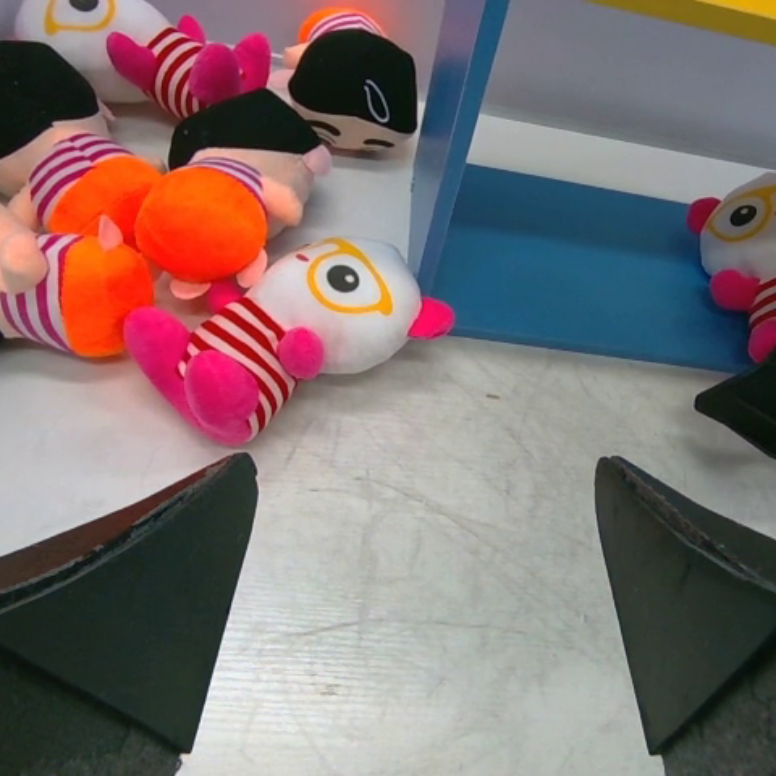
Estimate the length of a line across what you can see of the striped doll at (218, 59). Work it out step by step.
Real size ≈ 12.2 cm
Edges: (129, 80), (271, 47)
Size in pixels = √((271 - 129)² + (80 - 47)²) = 146 px
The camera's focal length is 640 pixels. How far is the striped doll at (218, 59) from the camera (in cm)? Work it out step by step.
Depth = focal length × real size / size in pixels = 640 × 12.2 / 146 = 53.5 cm
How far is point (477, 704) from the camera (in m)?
0.367
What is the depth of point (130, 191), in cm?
43.1
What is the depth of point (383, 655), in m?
0.371
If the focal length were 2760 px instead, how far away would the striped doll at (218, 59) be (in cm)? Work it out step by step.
Depth = focal length × real size / size in pixels = 2760 × 12.2 / 146 = 230.6 cm
